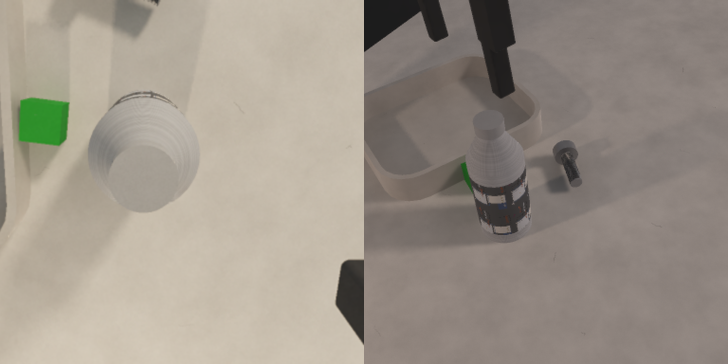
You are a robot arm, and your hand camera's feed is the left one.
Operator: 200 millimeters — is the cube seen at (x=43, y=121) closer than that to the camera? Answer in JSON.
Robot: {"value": false}
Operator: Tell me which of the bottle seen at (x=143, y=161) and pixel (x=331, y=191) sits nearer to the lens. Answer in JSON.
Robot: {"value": "bottle seen at (x=143, y=161)"}
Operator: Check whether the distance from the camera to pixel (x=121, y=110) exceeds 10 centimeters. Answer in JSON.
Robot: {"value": true}
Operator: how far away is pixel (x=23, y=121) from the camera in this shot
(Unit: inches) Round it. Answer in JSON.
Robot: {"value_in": 11}
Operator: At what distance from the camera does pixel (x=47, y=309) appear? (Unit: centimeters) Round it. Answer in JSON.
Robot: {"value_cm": 36}
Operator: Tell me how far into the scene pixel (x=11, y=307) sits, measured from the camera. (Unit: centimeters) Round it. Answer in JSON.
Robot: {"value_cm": 36}
